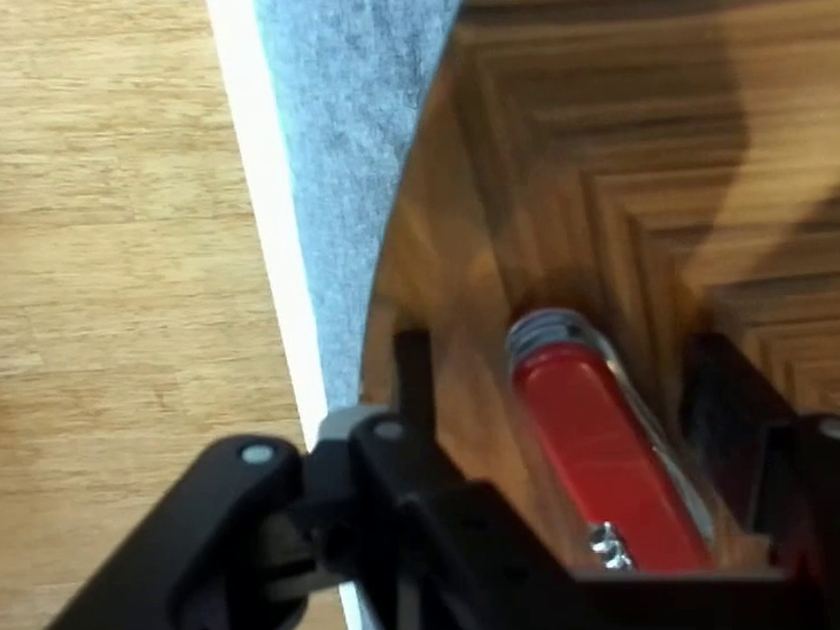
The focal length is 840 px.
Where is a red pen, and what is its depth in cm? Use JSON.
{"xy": [604, 443], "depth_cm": 16.6}
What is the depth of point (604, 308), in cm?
16.3
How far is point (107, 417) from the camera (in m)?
1.442
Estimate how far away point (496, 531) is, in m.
0.094
